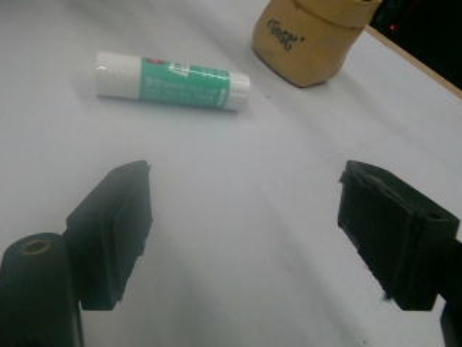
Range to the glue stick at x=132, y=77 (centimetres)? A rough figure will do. ~18 centimetres.
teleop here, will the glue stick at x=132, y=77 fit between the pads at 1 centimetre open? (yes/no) No.
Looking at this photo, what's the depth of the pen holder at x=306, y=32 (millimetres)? ~240 millimetres.
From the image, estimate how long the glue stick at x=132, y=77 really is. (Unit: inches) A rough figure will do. ~4 inches.
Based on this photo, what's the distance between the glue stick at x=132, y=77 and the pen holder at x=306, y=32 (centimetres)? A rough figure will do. ~14 centimetres.
